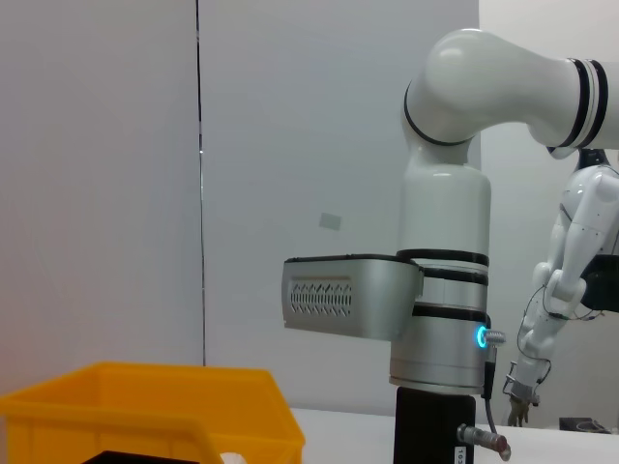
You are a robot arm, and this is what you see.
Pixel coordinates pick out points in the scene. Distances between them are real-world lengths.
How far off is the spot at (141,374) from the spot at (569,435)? around 492 mm
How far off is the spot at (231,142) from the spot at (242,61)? around 118 mm
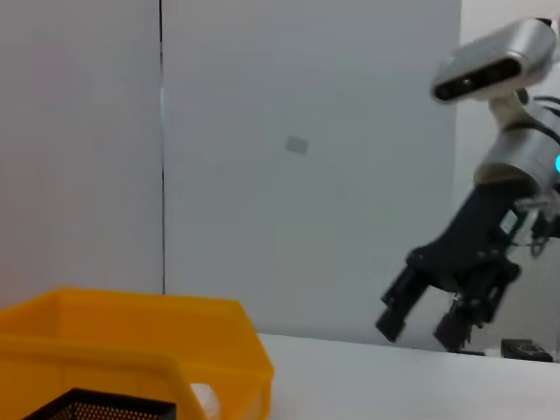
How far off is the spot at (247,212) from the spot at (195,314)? around 311 mm
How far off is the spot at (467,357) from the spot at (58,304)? around 479 mm
